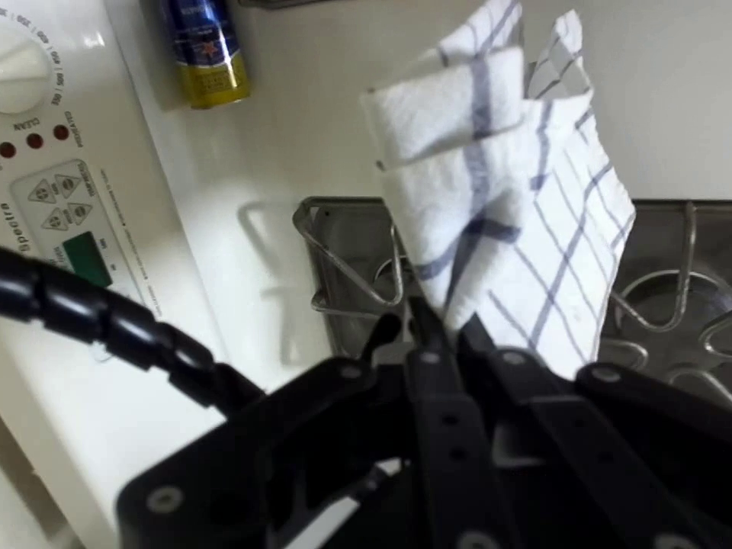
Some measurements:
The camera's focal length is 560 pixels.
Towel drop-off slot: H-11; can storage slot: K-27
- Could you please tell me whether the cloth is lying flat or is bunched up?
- Bunched up and folded over
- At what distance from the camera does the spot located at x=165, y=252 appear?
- The depth is 44.9cm.
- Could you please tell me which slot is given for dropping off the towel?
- The towel should go to slot H-11.
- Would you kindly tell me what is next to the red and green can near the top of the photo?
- The can is blue and yellow, not red and green; it's beside the control panel.
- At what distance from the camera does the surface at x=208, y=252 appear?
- I'd estimate 54.7cm.
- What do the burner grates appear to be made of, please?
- The burner grates appear to be made of metal.
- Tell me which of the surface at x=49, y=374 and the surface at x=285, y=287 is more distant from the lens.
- I'd go with the surface at x=285, y=287.
